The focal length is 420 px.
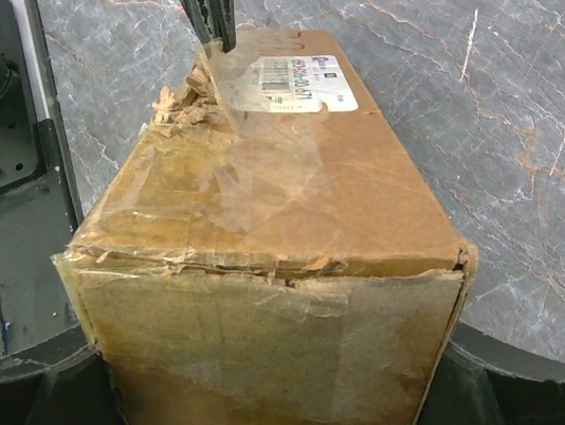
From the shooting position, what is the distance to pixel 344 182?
0.305ft

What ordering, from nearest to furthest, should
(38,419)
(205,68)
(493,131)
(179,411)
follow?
1. (38,419)
2. (179,411)
3. (205,68)
4. (493,131)

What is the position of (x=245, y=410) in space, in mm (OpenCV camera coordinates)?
(-8, 43, 88)

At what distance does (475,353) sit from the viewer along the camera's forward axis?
0.08m

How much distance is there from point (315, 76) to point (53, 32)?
0.32 meters

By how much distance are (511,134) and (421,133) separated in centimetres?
5.9

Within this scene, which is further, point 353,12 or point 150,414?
point 353,12

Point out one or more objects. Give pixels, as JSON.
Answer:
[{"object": "clear tape", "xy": [259, 163]}]

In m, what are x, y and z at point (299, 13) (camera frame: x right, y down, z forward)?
(0.014, -0.161, 0.340)

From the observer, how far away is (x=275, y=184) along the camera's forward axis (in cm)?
9.1

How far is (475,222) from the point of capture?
26.3 cm

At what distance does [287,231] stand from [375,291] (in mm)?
19

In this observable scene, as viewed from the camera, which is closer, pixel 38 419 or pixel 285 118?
pixel 38 419

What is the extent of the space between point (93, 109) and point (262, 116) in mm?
255

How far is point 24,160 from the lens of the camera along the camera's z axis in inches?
12.25

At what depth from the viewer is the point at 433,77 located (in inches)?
11.96

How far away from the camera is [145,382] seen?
0.08 meters

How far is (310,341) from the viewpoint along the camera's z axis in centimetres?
7.7
